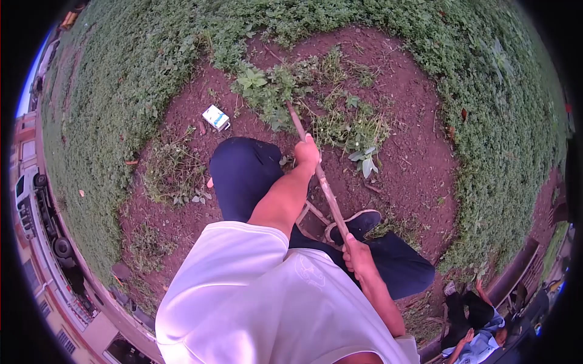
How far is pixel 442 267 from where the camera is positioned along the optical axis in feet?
2.865

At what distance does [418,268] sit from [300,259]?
40.6 centimetres

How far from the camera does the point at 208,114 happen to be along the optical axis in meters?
0.714

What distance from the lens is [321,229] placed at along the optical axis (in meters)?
0.847

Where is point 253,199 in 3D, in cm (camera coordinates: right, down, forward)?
(-8.3, 3.7, 35.8)

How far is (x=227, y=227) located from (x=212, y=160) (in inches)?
6.36

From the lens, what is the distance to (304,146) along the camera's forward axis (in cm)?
55.0

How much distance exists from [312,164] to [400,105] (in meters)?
0.557

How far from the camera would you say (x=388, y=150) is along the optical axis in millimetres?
726

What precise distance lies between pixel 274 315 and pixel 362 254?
342mm

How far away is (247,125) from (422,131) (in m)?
0.831

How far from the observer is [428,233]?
85.4cm

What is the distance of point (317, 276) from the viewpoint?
0.895 ft

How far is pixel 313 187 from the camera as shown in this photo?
815mm

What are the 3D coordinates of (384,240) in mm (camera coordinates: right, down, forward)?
(321, 221, 599)

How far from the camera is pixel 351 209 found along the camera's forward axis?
2.668 feet

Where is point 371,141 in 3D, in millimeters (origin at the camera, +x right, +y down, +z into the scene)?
(290, -148, 665)

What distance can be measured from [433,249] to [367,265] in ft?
2.967
